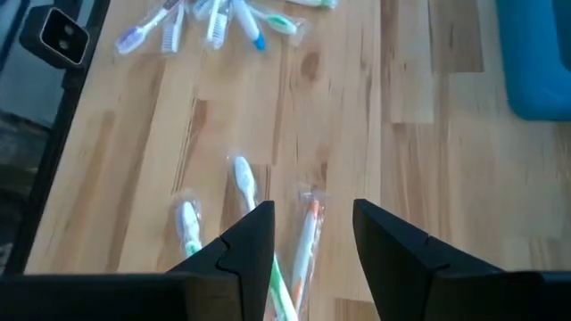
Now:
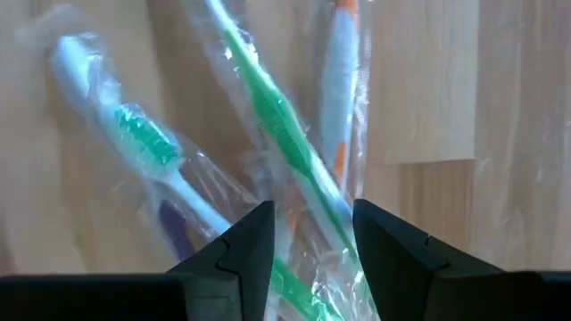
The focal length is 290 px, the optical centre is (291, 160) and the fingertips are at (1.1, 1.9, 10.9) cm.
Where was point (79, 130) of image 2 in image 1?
[175, 245]
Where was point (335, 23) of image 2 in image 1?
[307, 219]
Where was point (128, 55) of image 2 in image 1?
[209, 216]
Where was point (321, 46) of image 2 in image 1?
[299, 231]
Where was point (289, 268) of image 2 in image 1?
out of view
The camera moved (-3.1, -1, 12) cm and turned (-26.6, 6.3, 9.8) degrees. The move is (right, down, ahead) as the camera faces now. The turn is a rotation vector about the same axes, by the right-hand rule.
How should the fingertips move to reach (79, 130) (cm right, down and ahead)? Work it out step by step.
Same point in image 1: (175, 245)
Lens distortion: small
With the camera's turn undone = (175, 245) rotated by (26.6, -6.3, -9.8) degrees = (147, 130)
Parallax in x = 147 - 79 = 68 px
Pixels from centre = 147 - 291 = -144 px
Depth = (focal length * move right - pixels from centre * move ahead) / parallax = (290 * (-3.1) - (-144) * 12) / 68 = (-899 - (-1728)) / 68 = 829 / 68 = 12.2 cm
Right of the camera = (x - centre x) * depth / focal length = (79 - 291) * 12.2 / 290 = -8.9 cm
Down from the camera = (y - centre y) * depth / focal length = (130 - 160) * 12.2 / 290 = -1.3 cm
From the fingertips = (right, down, depth) - fingertips = (-8.9, -1.3, 12.2) - (1.1, 1.9, 10.9) = (-10.0, -3.2, 1.3) cm
Between the fingers? no
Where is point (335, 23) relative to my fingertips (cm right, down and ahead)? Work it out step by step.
Same point in image 1: (307, 219)
Lens distortion: small
With the camera's turn undone = (307, 219) rotated by (26.6, -6.3, -9.8) degrees = (273, 81)
Parallax in x = 273 - 335 = -62 px
Pixels from centre = 273 - 291 = -18 px
Depth = (focal length * move right - pixels from centre * move ahead) / parallax = (290 * (-3.1) - (-18) * 12) / (-62) = (-899 - (-216)) / (-62) = -683 / (-62) = 11.0 cm
Right of the camera = (x - centre x) * depth / focal length = (335 - 291) * 11.0 / 290 = 1.7 cm
Down from the camera = (y - centre y) * depth / focal length = (23 - 160) * 11.0 / 290 = -5.2 cm
From the fingertips = (right, down, depth) - fingertips = (1.7, -5.2, 11.0) - (1.1, 1.9, 10.9) = (0.6, -7.1, 0.1) cm
Between the fingers? no
